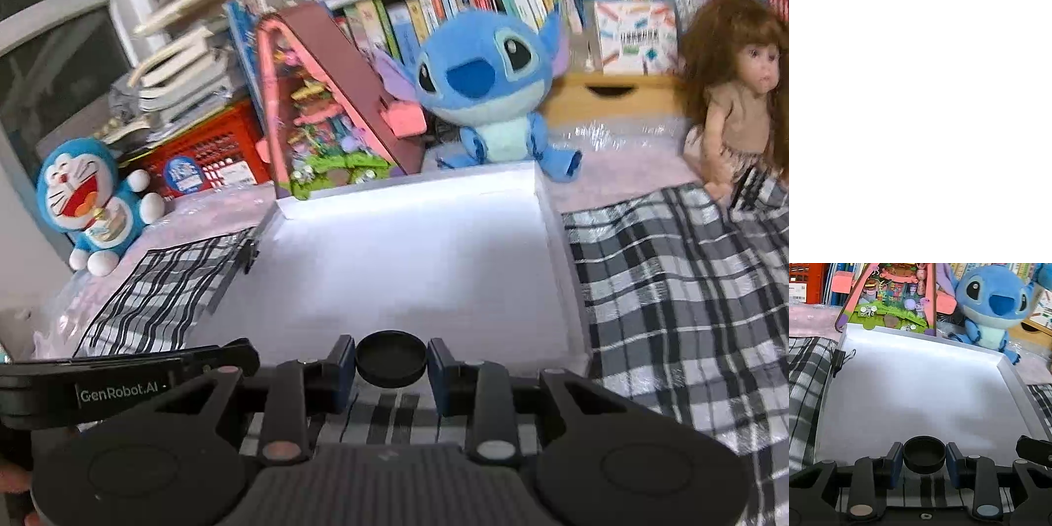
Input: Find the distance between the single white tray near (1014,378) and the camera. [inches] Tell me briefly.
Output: 14.3 inches from the camera.
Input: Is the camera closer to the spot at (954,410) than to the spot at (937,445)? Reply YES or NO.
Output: NO
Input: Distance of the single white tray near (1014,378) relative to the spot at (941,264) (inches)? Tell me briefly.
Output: Roughly 10.0 inches in a straight line.
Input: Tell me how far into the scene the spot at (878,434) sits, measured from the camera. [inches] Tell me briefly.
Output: The depth is 9.2 inches.
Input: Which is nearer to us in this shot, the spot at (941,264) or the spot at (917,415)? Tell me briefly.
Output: The spot at (917,415).
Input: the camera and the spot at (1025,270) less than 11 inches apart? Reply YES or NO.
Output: NO
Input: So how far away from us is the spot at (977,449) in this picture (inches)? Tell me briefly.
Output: Its depth is about 10.2 inches.
